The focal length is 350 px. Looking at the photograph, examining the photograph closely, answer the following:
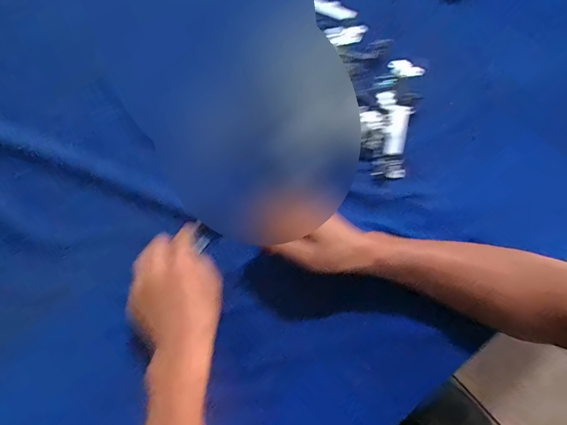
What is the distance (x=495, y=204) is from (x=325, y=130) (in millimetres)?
865

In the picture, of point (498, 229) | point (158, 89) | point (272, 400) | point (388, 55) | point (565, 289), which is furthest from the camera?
point (498, 229)

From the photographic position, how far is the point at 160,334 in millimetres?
356

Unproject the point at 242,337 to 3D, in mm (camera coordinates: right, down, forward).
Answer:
(-51, 155, 436)

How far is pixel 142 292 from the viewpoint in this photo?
36.3cm

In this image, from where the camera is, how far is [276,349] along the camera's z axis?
433mm

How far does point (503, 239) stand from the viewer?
123.8 cm

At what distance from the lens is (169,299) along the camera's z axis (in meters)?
0.358

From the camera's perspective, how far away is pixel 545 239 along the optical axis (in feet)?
3.814

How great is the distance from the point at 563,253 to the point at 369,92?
1.122m

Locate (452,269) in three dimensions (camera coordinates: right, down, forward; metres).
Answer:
(0.181, 0.062, 0.378)

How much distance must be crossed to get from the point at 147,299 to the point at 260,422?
20.4 cm

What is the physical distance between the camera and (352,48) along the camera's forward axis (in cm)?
50.5

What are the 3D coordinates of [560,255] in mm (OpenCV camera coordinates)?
(940, 147, 1199)

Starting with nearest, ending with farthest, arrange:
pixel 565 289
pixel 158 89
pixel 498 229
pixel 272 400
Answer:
pixel 565 289 → pixel 272 400 → pixel 158 89 → pixel 498 229

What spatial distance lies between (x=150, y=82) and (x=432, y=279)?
619 mm

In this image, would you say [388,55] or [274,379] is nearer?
[274,379]

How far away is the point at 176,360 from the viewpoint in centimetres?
34.5

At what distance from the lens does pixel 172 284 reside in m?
0.359

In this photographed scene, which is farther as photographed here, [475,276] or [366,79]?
[366,79]

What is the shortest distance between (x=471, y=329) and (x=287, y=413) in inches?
9.12

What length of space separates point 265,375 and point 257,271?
0.416 ft

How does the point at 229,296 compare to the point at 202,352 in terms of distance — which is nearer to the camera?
the point at 202,352
